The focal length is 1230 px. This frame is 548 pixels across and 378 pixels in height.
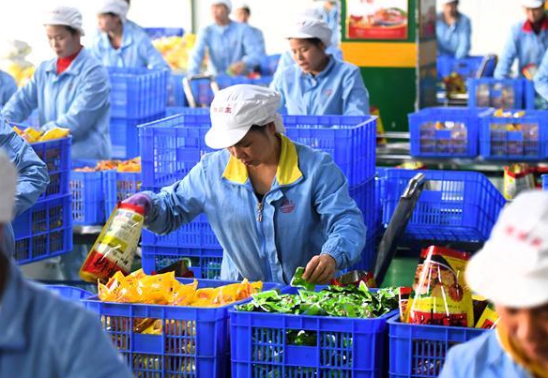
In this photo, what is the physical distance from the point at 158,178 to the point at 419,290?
7.37ft

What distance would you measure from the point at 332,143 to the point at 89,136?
244 cm

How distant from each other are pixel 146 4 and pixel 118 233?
59.1 feet

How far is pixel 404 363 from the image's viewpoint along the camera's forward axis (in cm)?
324

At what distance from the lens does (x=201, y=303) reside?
141 inches

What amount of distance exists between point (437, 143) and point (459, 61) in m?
5.34

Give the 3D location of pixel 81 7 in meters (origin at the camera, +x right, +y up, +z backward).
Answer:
(-3.42, 3.21, -21.63)

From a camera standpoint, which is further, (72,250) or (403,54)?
(403,54)

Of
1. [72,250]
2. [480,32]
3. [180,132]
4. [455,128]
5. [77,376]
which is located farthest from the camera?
[480,32]

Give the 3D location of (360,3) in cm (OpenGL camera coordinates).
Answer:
(78, 167, -1102)

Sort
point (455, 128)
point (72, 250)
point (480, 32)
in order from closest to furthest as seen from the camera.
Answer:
1. point (72, 250)
2. point (455, 128)
3. point (480, 32)

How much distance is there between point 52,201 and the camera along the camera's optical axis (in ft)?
18.7

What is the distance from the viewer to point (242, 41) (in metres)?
13.5

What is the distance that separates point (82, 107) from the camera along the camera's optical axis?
23.3 feet

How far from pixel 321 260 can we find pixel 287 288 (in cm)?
19

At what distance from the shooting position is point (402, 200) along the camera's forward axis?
505cm

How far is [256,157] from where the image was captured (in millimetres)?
4176

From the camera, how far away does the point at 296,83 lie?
24.1 ft

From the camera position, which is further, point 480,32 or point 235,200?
point 480,32

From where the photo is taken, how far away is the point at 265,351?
335cm

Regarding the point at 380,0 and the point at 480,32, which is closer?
the point at 380,0

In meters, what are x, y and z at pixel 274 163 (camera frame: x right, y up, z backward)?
(0.00, 0.09, -4.25)

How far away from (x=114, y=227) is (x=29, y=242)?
1.78 m
